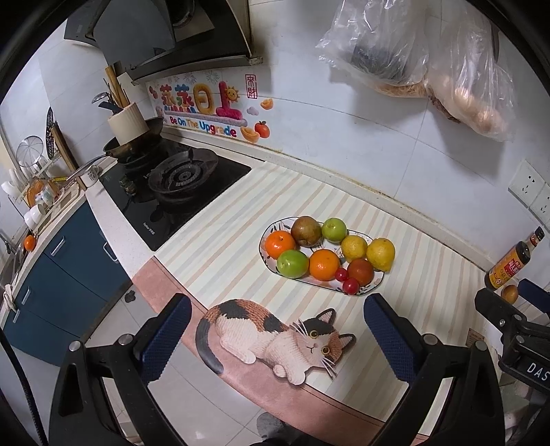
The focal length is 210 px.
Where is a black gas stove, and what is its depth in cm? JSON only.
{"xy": [161, 188], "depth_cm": 59.5}
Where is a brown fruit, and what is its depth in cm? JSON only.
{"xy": [306, 230], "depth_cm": 42.7}
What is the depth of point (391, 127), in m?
0.378
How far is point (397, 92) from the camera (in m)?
0.281
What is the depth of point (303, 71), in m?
0.397
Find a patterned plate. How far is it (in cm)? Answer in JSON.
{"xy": [327, 285], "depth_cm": 39.9}
